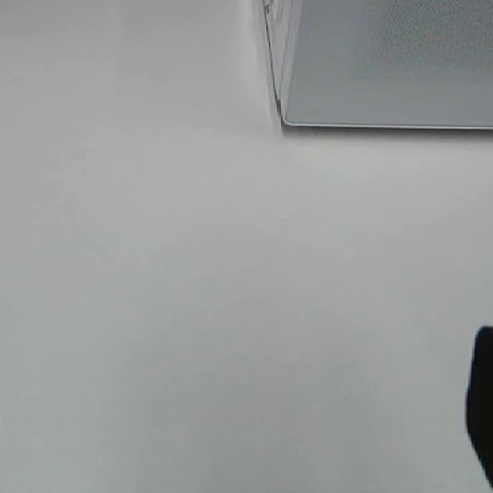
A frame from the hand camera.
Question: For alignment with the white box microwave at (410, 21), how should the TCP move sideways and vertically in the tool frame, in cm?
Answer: right: 12.8 centimeters / up: 3.0 centimeters

